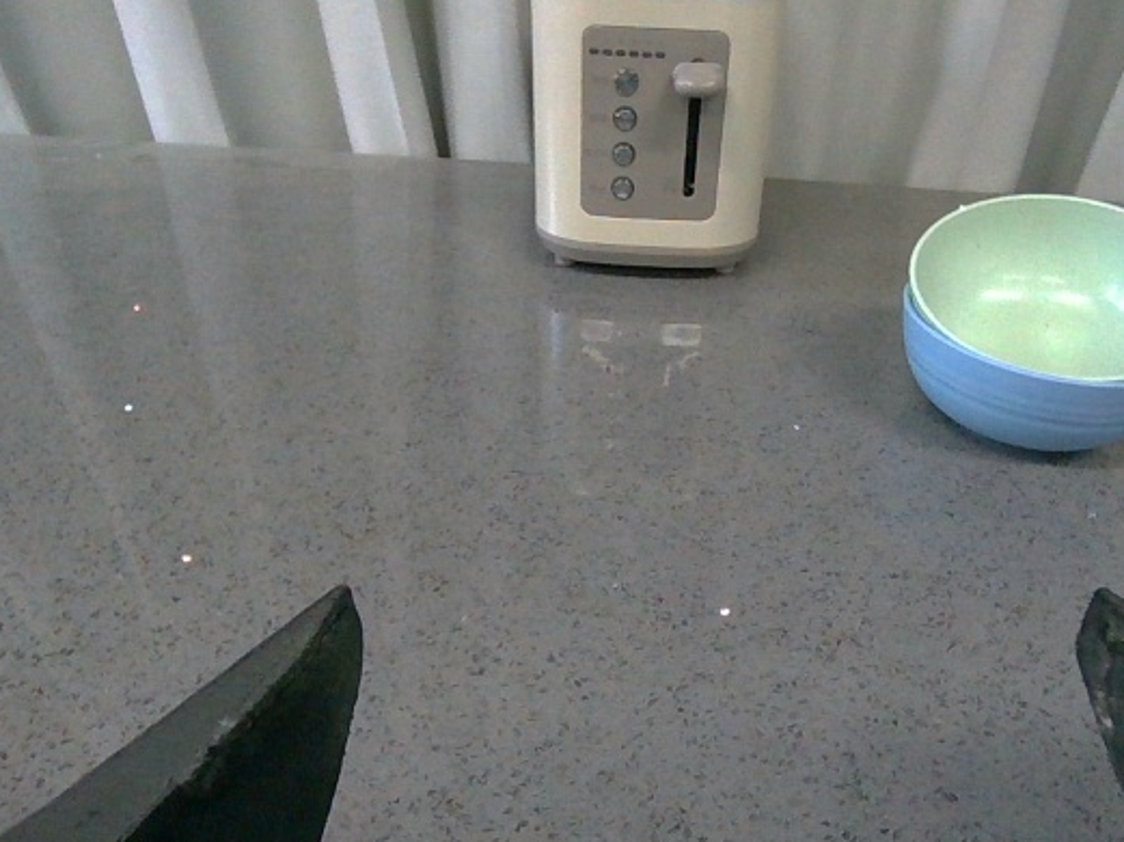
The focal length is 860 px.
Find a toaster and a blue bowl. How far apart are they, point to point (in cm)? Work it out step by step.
Toaster: pixel (654, 37), depth ~ 49.9 cm
Blue bowl: pixel (1027, 409), depth ~ 38.0 cm
Offset across the image ~ 27.3 cm
Depth offset = 49.9 - 38.0 = 11.9 cm
Total distance = sqrt(offset across the image**2 + depth offset**2) = sqrt(27.3**2 + 11.9**2) = 29.8 cm
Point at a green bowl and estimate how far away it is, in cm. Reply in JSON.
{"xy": [1066, 286], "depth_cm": 44.7}
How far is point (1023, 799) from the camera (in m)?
0.255
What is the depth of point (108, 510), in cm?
35.2
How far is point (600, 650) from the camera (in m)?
0.299
